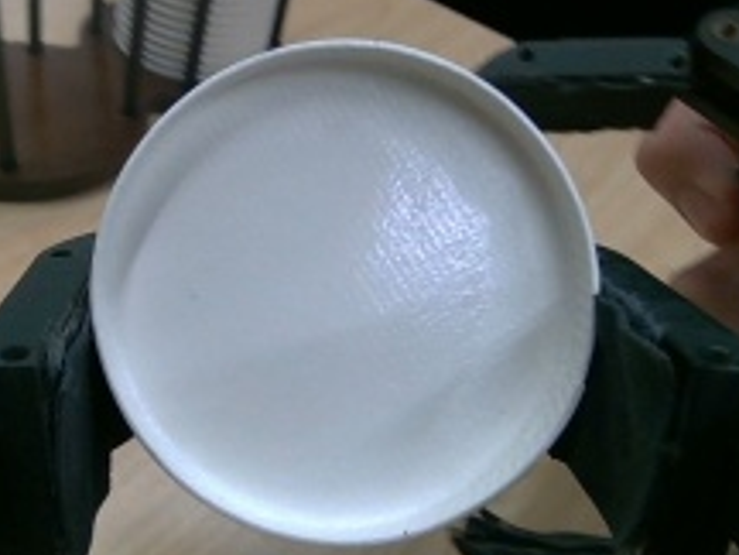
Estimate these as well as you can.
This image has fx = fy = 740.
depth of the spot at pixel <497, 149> About 0.094 m from the camera.
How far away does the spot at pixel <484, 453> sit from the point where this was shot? 0.088 m.
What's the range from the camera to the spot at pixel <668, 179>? I'd say 0.176 m.
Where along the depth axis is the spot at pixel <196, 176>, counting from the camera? 0.088 m.
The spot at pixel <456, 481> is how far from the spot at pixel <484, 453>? Looks like 0.004 m.
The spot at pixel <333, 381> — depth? About 0.088 m from the camera.
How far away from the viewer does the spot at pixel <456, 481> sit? That's 0.087 m.
